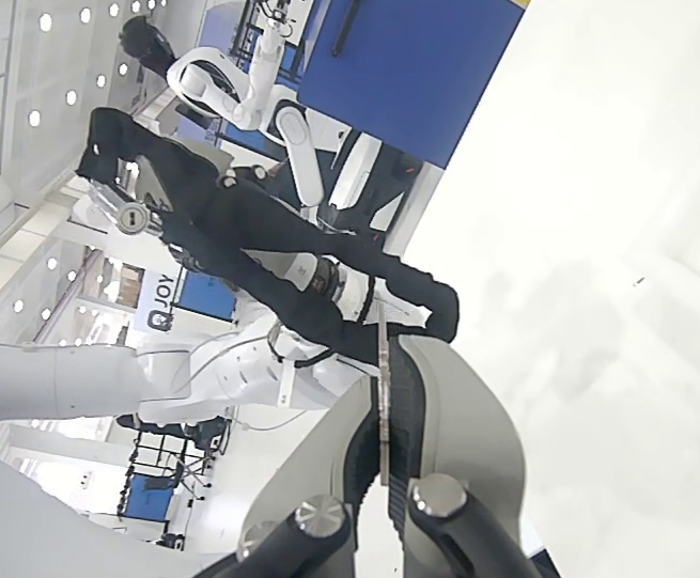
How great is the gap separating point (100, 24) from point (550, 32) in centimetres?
704.0

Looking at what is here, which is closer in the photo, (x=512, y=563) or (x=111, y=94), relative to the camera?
(x=512, y=563)

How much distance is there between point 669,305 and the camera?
36.5 centimetres

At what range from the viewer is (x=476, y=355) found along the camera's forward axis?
0.57m

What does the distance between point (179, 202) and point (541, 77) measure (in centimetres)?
51.9

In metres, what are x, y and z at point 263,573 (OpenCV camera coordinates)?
(-0.012, 0.042, 0.072)

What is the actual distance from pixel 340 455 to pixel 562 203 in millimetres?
492

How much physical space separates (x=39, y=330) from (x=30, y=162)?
1.81 meters

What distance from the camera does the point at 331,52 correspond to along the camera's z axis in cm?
160.3

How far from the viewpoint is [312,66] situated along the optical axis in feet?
5.36

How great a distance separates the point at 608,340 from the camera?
40.4 cm

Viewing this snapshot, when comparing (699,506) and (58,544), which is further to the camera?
(58,544)

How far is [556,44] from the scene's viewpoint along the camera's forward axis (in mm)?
648

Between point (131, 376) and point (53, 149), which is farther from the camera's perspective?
point (53, 149)

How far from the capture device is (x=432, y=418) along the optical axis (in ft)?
0.34

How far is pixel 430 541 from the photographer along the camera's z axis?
0.261ft

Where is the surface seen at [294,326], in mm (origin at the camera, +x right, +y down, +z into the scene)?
(-34, 26, 362)

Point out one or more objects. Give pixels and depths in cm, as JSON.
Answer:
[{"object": "key", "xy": [383, 394], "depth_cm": 11.5}]
